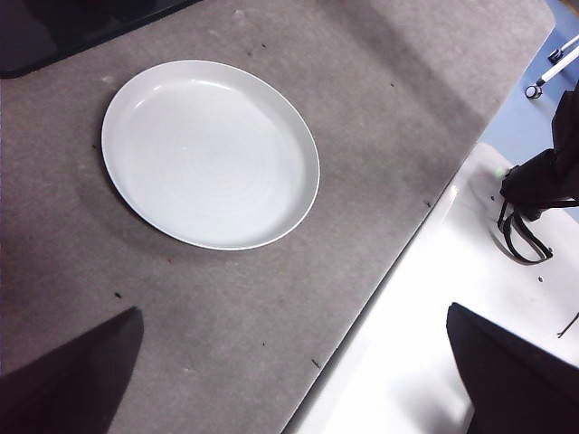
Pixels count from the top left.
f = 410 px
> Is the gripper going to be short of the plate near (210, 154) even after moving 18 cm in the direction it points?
Yep.
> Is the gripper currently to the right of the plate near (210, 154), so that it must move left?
Yep.
